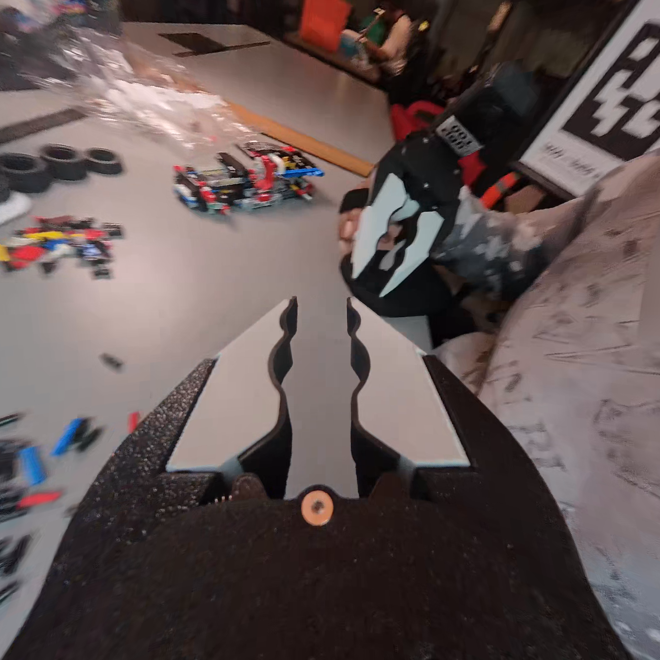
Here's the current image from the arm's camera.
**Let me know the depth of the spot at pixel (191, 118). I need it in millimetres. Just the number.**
492

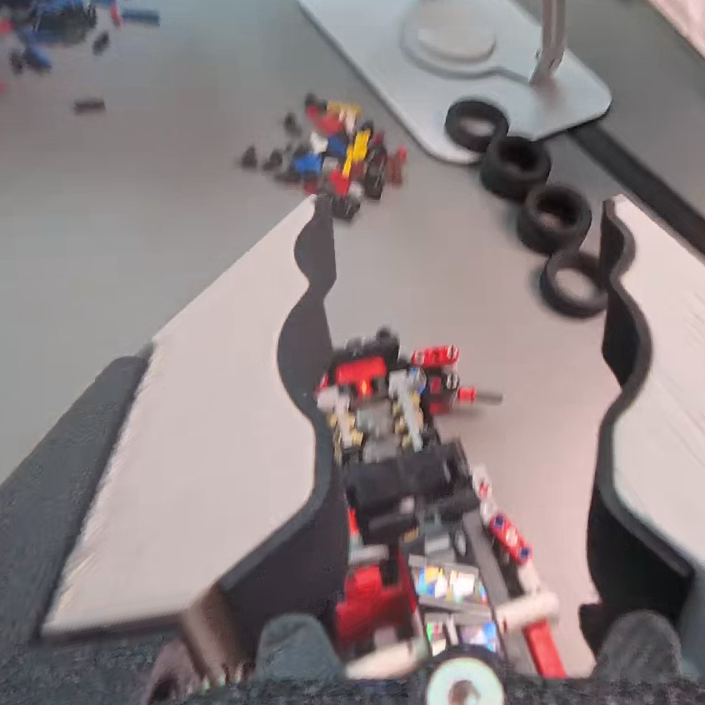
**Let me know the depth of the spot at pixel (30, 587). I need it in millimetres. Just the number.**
73

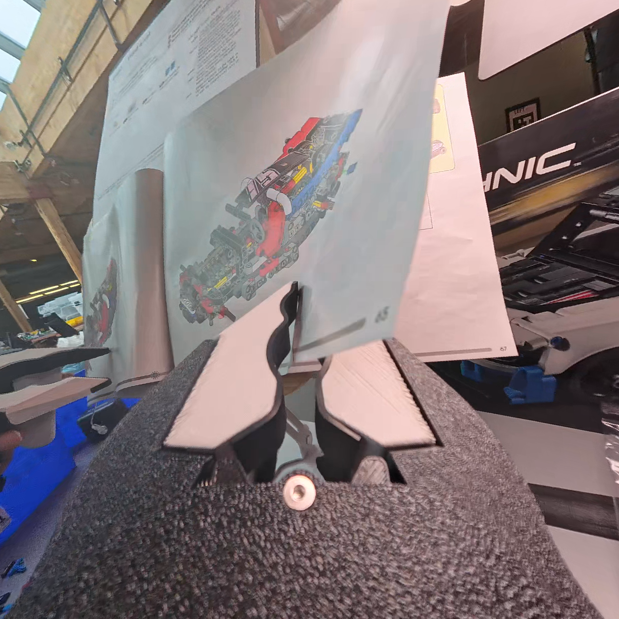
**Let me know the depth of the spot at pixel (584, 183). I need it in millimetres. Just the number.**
188

